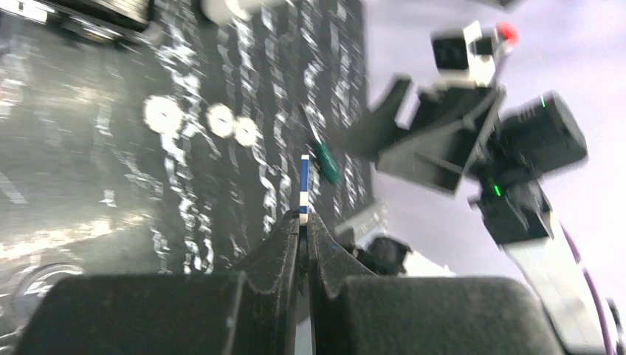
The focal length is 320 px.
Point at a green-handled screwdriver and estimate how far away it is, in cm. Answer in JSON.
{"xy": [329, 168], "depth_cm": 57.6}
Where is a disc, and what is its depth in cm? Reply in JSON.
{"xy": [220, 118], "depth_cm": 39.0}
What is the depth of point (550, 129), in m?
0.290
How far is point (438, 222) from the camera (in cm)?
78.0
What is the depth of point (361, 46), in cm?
71.1
